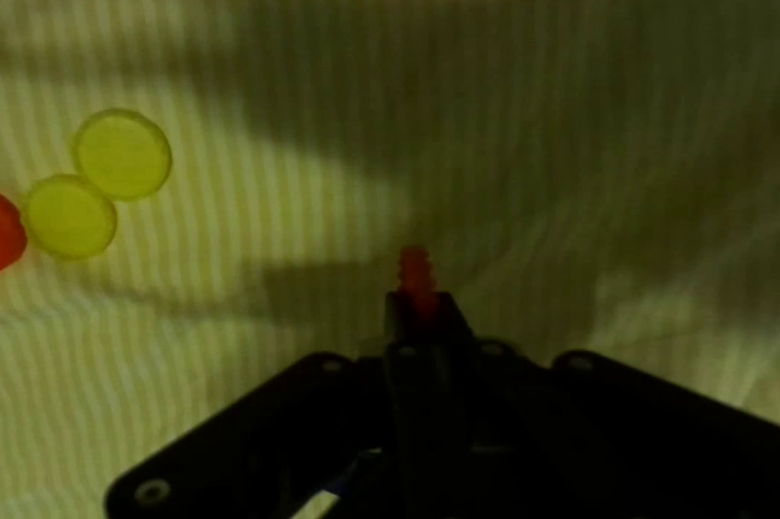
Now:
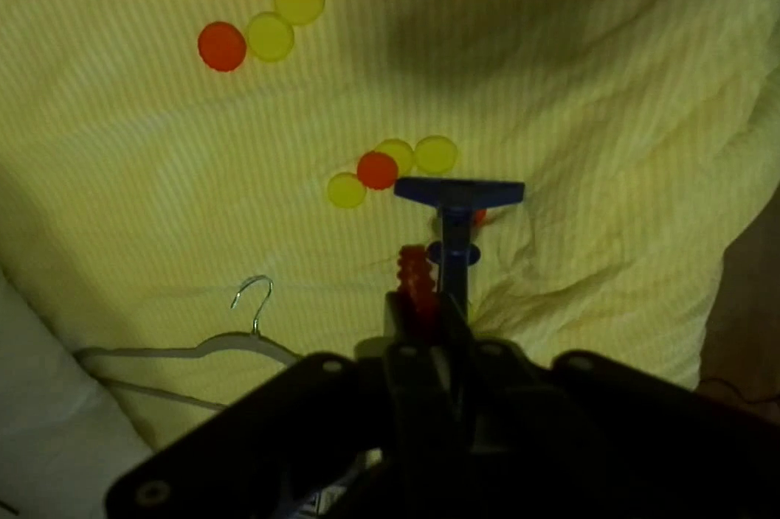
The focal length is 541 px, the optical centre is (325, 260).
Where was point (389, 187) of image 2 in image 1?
hidden
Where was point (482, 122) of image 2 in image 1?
hidden
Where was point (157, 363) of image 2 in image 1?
out of view
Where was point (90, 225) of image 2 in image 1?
out of view
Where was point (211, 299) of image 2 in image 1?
out of view
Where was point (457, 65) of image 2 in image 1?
hidden
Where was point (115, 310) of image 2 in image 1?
out of view
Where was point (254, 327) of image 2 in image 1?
out of view
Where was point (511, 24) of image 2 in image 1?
[492, 216]
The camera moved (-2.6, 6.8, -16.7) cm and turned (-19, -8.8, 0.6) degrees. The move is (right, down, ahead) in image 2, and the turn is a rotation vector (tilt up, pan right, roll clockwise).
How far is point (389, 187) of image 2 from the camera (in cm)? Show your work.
Match in image 1: hidden, so can't triangulate
Estimated depth ≈ 43.5 cm
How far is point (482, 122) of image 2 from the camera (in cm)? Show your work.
Match in image 1: hidden, so can't triangulate
Estimated depth ≈ 38.9 cm
